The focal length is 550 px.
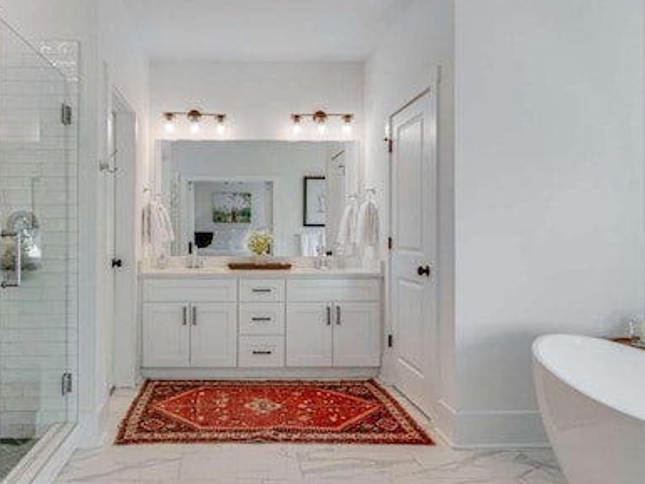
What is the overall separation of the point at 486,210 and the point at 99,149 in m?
2.06

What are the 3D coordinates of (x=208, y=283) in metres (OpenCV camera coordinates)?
(-0.87, 0.32, 4.07)

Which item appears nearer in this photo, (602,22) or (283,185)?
(602,22)

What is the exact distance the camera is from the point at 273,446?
290 cm

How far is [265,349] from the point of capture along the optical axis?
13.6ft

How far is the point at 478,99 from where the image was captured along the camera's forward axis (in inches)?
117

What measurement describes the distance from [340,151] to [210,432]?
269 centimetres

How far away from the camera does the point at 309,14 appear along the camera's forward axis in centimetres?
366

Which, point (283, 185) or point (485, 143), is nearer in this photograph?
point (485, 143)

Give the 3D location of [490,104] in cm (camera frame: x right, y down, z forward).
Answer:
(85, -71, 297)

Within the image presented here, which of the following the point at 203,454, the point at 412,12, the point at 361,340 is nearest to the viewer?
the point at 203,454

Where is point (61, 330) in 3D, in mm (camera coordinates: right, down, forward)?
(-1362, 464, 2724)

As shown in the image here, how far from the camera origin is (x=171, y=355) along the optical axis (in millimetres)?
4015

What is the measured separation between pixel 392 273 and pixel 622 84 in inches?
69.4

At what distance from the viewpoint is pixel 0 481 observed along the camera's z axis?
211 centimetres

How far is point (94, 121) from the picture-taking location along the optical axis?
2.77 m

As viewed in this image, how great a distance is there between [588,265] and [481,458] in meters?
1.14

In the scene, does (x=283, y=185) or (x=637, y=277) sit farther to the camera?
(x=283, y=185)

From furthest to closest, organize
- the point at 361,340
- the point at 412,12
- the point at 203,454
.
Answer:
the point at 361,340
the point at 412,12
the point at 203,454

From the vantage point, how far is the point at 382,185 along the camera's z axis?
421 centimetres

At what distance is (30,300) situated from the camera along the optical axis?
2.62 meters

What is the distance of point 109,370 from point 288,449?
4.53 ft

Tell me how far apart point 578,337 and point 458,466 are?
2.77 ft
